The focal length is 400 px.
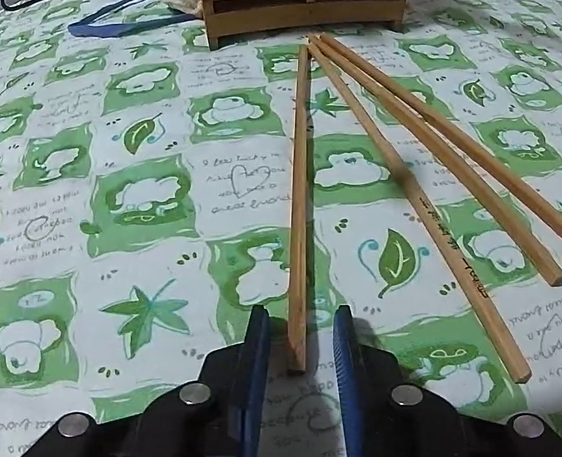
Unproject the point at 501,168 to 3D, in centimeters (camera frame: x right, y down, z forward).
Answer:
(10.4, -2.8, 16.7)

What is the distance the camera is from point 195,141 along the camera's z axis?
18.1 cm

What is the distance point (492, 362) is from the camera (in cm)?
11.7

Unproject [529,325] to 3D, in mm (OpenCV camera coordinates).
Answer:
(91, 37, 124)

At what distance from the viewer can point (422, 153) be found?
0.18m

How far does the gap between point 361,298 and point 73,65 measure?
238 mm

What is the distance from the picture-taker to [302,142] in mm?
179

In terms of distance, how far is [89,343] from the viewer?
0.12m

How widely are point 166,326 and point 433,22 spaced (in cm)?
27.9

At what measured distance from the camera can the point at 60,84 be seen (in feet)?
0.72

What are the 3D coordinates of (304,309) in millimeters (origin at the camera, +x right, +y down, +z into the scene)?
(8, 27, 131)

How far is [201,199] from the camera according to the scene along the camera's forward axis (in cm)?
16.0

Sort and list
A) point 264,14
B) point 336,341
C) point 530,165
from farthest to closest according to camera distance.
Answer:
1. point 264,14
2. point 530,165
3. point 336,341

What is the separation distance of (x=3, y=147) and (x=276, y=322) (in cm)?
18.4

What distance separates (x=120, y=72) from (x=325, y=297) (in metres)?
0.19

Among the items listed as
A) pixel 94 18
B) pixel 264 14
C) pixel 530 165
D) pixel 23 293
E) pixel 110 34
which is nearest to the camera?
pixel 23 293

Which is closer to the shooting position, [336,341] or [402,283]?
[336,341]

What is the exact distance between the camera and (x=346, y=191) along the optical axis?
0.16 metres

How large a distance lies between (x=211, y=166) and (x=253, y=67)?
8.5 cm

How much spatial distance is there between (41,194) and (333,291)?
0.14 metres

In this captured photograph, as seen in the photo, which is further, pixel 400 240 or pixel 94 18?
pixel 94 18

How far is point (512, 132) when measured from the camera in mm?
187

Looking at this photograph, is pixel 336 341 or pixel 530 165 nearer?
pixel 336 341
